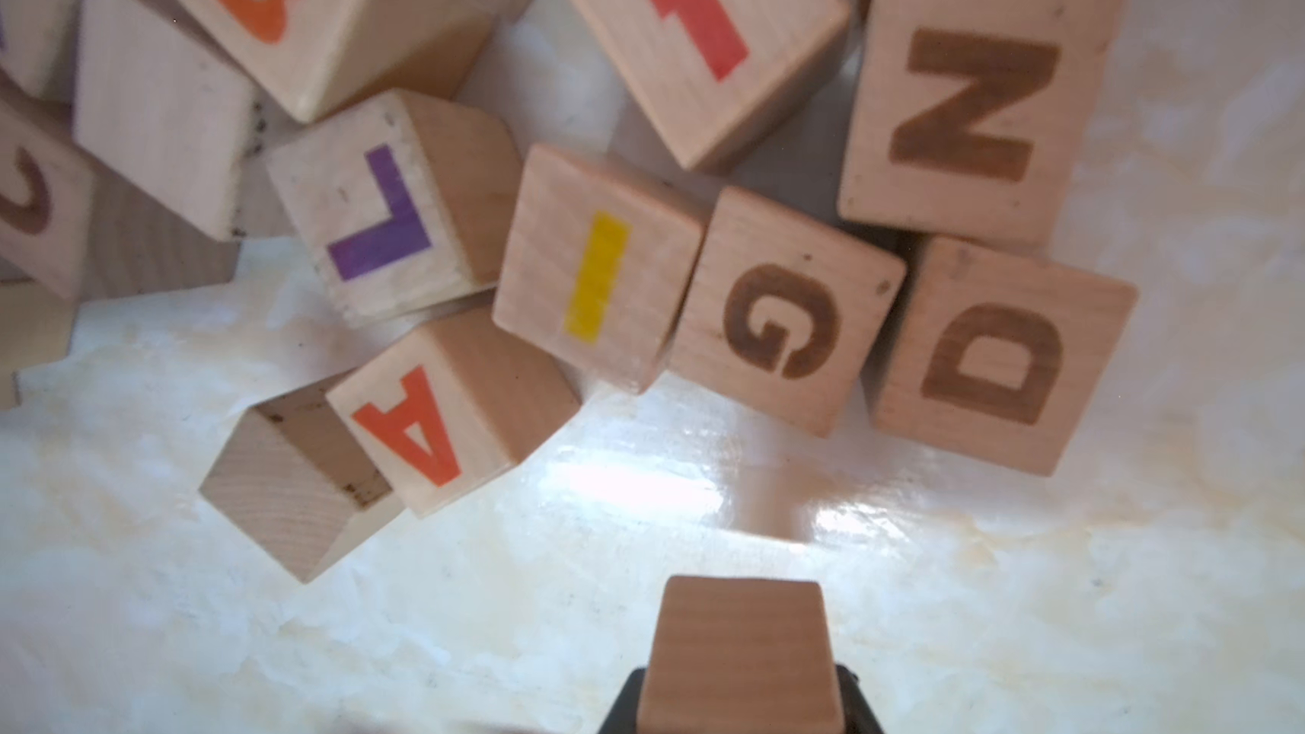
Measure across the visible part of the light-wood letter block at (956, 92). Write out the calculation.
Physical size ≈ 2.9 cm
Endpoints: (860, 76), (1088, 116)
Apparent size = √((1088 - 860)² + (116 - 76)²) = 231 px
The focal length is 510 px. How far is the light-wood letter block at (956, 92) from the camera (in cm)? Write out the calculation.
Depth = focal length × physical size / apparent size = 510 × 2.9 / 231 = 6.4 cm
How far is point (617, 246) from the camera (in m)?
0.080
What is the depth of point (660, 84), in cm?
7.2
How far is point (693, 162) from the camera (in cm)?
7.5
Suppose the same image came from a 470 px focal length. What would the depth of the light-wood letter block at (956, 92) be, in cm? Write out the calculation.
Depth = focal length × physical size / apparent size = 470 × 2.9 / 231 = 5.9 cm
